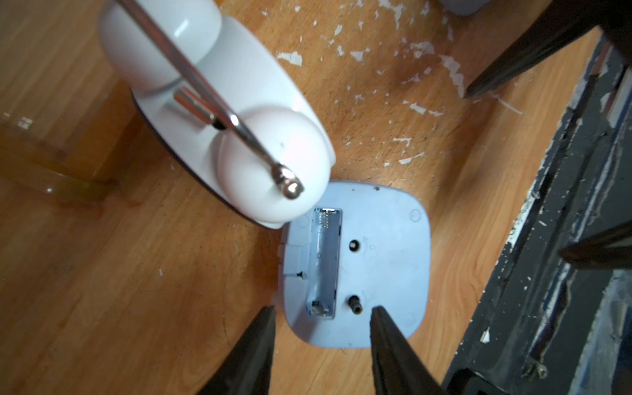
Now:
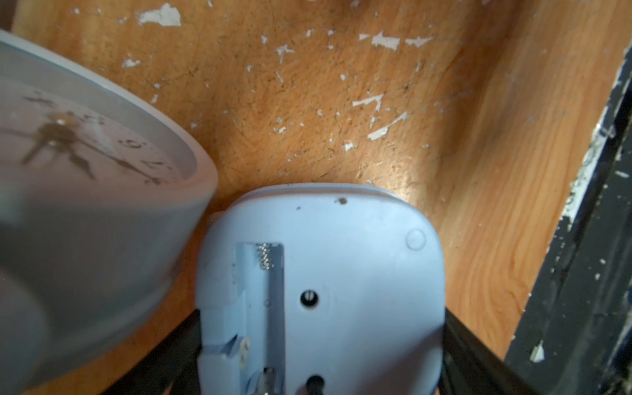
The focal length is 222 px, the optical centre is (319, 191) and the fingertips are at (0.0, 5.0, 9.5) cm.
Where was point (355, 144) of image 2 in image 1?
[391, 163]
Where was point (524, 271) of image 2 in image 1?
[481, 272]
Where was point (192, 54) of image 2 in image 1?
[304, 84]
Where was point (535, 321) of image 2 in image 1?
[485, 312]
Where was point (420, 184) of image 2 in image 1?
[425, 199]
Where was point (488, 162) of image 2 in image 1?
[467, 195]
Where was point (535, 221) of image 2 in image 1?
[491, 240]
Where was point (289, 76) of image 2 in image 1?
[359, 112]
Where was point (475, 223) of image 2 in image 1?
[456, 233]
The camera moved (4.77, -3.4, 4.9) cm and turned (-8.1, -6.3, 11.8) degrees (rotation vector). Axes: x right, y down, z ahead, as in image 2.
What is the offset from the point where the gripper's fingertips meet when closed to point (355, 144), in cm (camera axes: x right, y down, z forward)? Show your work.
In image 1: (391, 163)
Lens distortion: small
With the camera's turn undone = (391, 163) rotated by (8.1, 6.3, -11.8) degrees = (411, 110)
Disparity in x = 411 - 355 = 56 px
Pixels from centre = 411 - 319 = 92 px
Depth = (focal length * move right - pixels from centre * move ahead) / disparity = (222 * 4.77 - 92 * 4.9) / 56 = (1058.94 - 450.8) / 56 = 608.14 / 56 = 10.9 cm
Right of the camera = (x - centre x) * depth / focal length = (355 - 319) * 10.9 / 222 = 1.8 cm
Down from the camera = (y - centre y) * depth / focal length = (144 - 191) * 10.9 / 222 = -2.3 cm
Offset = (right, down, depth) - fingertips = (1.8, -2.3, 10.9) - (0.0, 5.0, 9.5) = (1.8, -7.3, 1.4) cm
Would closing now pinch that exact spot? no
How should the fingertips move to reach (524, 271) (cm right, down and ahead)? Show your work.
In image 1: (481, 272)
Lens distortion: small
With the camera's turn undone = (481, 272) rotated by (8.1, 6.3, -11.8) degrees = (527, 205)
Disparity in y = 205 - 271 = -66 px
Pixels from centre = 205 - 191 = 14 px
Depth = (focal length * move down - pixels from centre * move ahead) / disparity = (222 * (-3.4) - 14 * 4.9) / (-66) = (-754.8 - 68.6) / (-66) = -823.4 / (-66) = 12.5 cm
Right of the camera ≈ 11.6 cm
Down from the camera ≈ 4.2 cm
Offset = (right, down, depth) - fingertips = (11.6, 4.2, 12.5) - (0.0, 5.0, 9.5) = (11.6, -0.8, 3.0) cm
Would closing now pinch that exact spot? no
